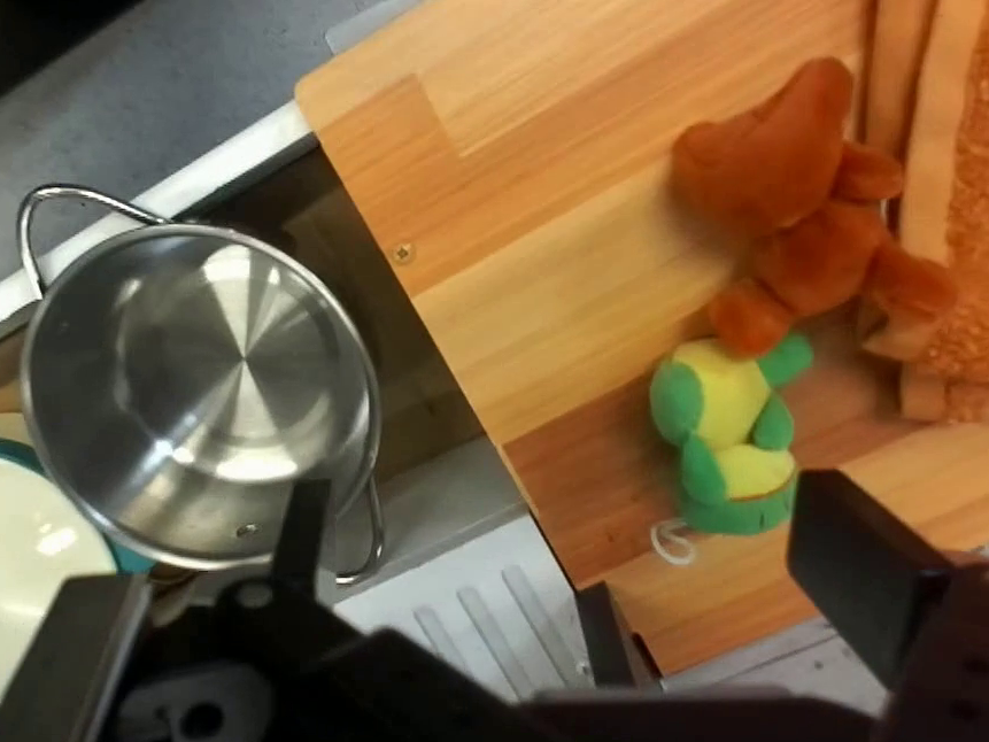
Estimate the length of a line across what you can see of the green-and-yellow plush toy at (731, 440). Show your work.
Actual size ≈ 5.6 cm
Edges: (731, 356), (731, 533)
Size in pixels = 533 - 356 = 177 px
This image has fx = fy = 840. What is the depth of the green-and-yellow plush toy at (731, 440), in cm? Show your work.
Distance = focal length × actual size / size in pixels = 840 × 5.6 / 177 = 26.6 cm
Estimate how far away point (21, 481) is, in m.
0.398
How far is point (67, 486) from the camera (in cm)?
31.5
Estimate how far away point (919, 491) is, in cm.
28.0
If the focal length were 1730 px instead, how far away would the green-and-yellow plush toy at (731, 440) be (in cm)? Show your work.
Distance = focal length × actual size / size in pixels = 1730 × 5.6 / 177 = 54.7 cm
